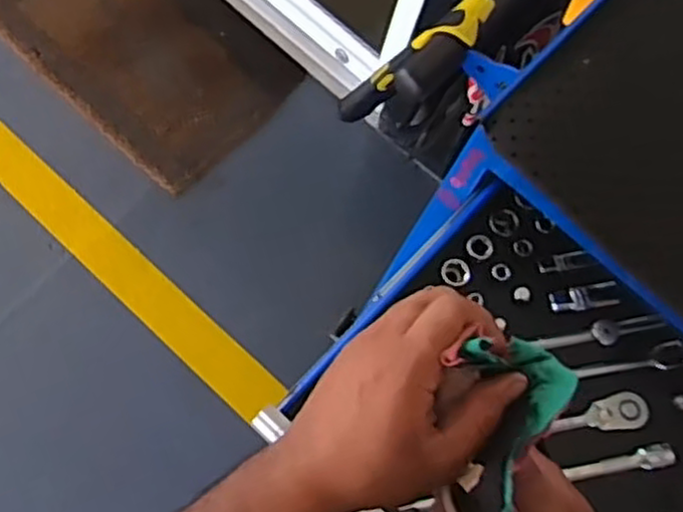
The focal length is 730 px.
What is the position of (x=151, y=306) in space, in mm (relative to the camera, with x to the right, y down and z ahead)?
(-414, 110, 1538)

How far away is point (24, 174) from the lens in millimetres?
1575

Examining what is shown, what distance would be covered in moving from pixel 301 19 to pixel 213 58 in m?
0.23

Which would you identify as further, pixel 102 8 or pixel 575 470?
pixel 102 8

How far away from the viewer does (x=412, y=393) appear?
1.182ft

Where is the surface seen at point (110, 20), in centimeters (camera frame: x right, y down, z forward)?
(-56.5, -56.9, 176.7)

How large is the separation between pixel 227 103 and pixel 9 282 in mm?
652

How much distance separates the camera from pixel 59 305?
1.58 metres

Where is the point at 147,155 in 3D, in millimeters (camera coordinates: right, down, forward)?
(-445, -227, 1636)

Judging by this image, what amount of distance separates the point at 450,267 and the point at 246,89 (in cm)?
116.5

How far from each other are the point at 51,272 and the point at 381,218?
778 millimetres

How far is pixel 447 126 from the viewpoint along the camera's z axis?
2.928ft

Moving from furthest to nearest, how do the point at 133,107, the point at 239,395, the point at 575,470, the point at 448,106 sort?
the point at 133,107 > the point at 239,395 > the point at 448,106 > the point at 575,470

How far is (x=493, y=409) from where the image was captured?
0.38 m

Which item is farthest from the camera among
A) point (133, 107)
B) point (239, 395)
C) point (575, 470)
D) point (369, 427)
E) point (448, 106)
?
point (133, 107)

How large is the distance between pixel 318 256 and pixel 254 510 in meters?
1.34

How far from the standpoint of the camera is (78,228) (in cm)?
154.9

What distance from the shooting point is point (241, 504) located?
36.8cm

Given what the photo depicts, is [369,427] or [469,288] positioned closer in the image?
[369,427]

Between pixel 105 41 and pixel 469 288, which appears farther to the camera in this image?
pixel 105 41

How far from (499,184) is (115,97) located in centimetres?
120.7

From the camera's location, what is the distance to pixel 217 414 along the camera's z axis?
4.977ft

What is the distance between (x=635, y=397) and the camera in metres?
0.70
